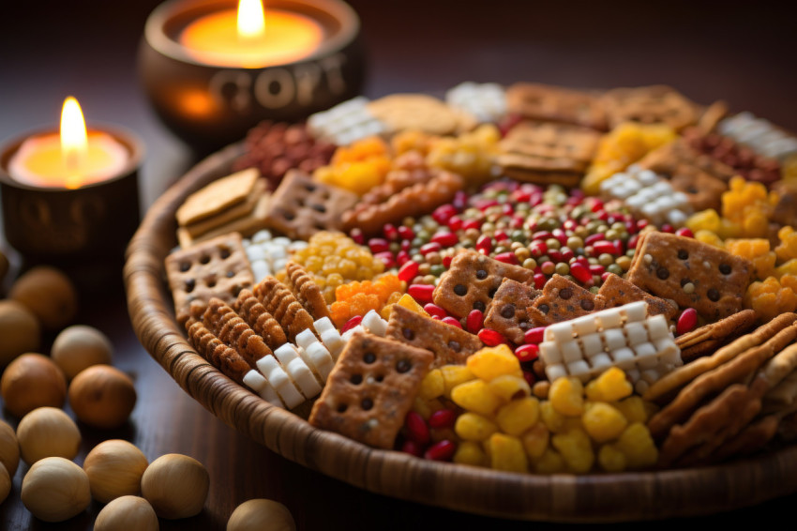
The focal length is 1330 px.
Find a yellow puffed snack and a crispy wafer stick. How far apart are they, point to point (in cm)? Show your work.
Yellow puffed snack: at (494, 363), depth: about 55.9 cm
Crispy wafer stick: at (717, 358), depth: about 55.4 cm
Difference in the image plane: about 9.3 cm
Depth difference = 55.9 - 55.4 = 0.5 cm
Straight-line distance = sqrt(difference in the image plane^2 + depth difference^2) = sqrt(9.3^2 + 0.5^2) = 9.3 cm
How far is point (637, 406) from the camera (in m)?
0.554
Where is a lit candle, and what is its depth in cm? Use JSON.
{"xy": [68, 155], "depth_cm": 76.8}
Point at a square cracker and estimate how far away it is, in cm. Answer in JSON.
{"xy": [371, 389], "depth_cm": 56.2}
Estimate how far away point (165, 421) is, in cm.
66.4
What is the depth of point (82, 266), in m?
0.780
